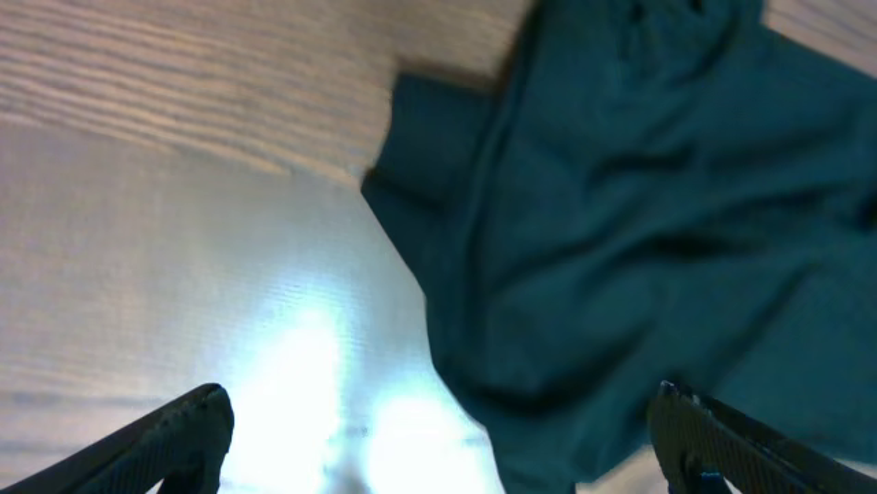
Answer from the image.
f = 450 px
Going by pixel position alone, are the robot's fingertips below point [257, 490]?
No.

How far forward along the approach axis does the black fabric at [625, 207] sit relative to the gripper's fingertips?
0.26 m.

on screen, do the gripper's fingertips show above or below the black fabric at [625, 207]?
Below.

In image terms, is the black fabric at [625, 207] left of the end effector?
No.

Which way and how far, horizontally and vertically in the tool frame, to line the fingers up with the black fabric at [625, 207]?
Right: 0.15 m, then down: 0.06 m.

